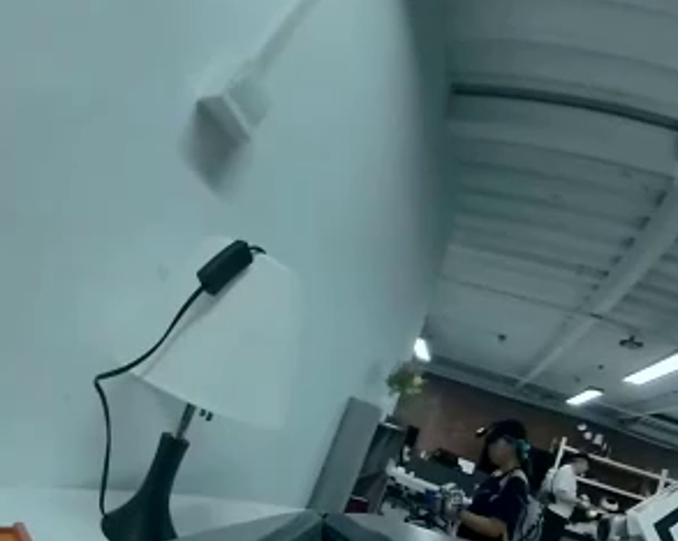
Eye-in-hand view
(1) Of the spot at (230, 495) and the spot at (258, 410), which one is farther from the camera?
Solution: The spot at (230, 495).
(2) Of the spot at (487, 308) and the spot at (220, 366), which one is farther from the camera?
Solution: The spot at (487, 308).
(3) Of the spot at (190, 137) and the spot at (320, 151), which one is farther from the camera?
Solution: The spot at (320, 151).
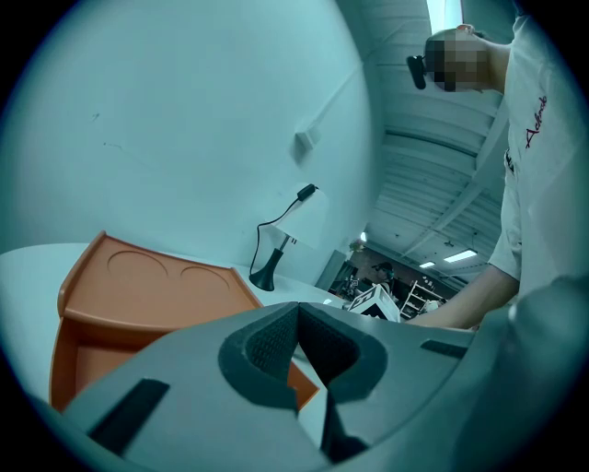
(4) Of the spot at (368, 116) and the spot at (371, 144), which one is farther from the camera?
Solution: The spot at (371, 144).
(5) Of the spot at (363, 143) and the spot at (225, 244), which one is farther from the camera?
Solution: The spot at (363, 143).
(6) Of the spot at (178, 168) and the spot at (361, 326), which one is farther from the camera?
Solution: The spot at (178, 168).
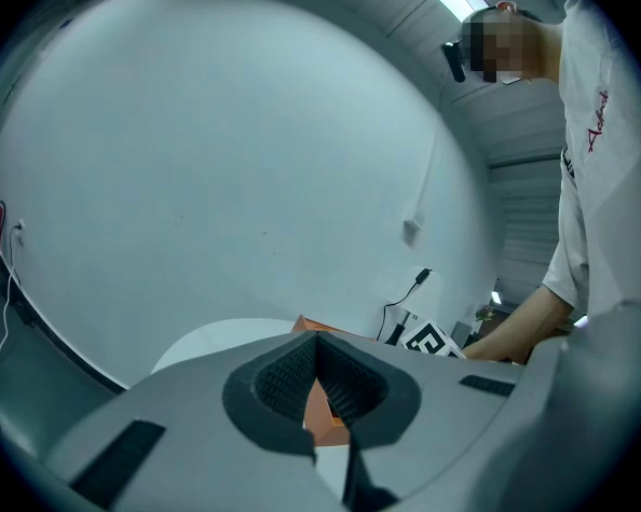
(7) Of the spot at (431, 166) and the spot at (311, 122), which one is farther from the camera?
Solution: The spot at (431, 166).
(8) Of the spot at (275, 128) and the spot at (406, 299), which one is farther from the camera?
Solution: The spot at (406, 299).
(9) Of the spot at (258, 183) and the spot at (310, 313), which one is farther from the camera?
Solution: The spot at (310, 313).
